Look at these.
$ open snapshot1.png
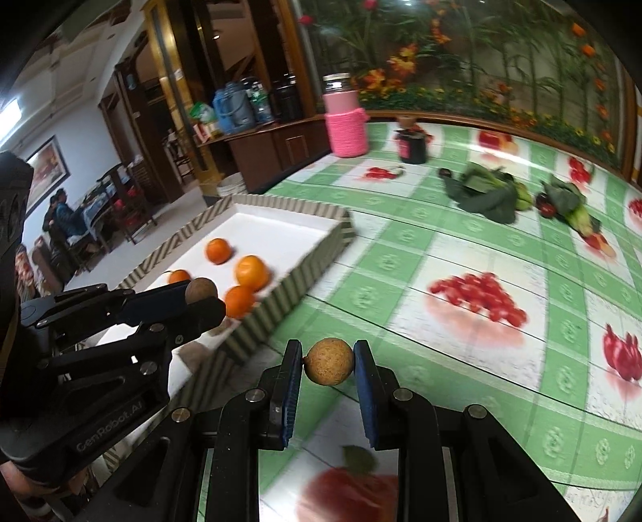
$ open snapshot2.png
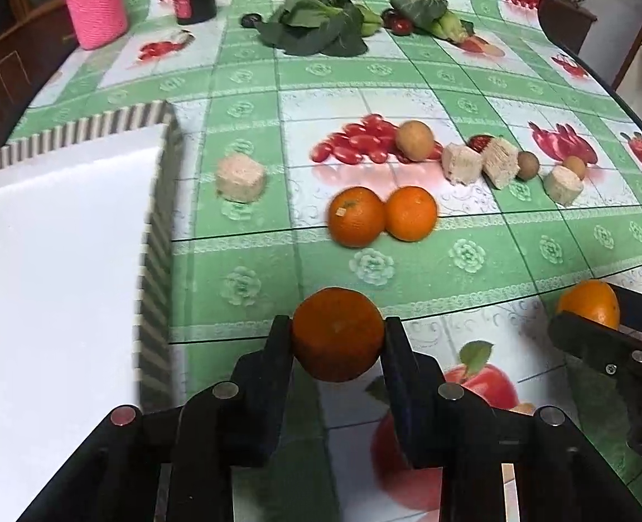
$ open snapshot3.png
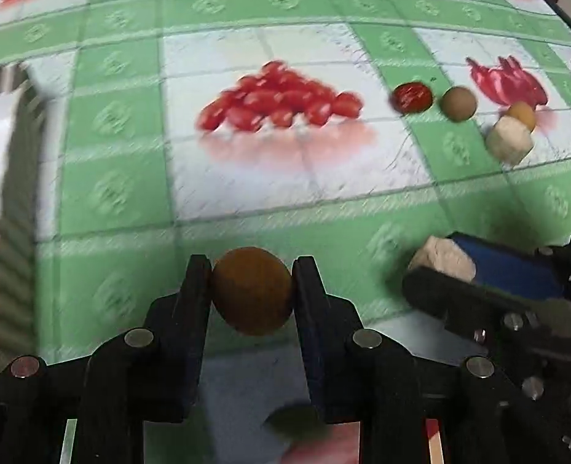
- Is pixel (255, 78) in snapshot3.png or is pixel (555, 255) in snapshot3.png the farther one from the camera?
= pixel (255, 78) in snapshot3.png
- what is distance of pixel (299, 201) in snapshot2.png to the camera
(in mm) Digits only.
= 200
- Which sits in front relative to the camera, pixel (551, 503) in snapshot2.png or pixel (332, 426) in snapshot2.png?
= pixel (551, 503) in snapshot2.png
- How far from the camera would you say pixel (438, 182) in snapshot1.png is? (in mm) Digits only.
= 338
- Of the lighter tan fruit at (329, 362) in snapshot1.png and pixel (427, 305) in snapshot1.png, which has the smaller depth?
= lighter tan fruit at (329, 362) in snapshot1.png
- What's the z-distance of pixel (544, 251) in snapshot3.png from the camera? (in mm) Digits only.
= 133
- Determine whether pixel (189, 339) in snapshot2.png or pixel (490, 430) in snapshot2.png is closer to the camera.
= pixel (490, 430) in snapshot2.png
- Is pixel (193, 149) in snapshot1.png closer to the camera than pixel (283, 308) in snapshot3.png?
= no
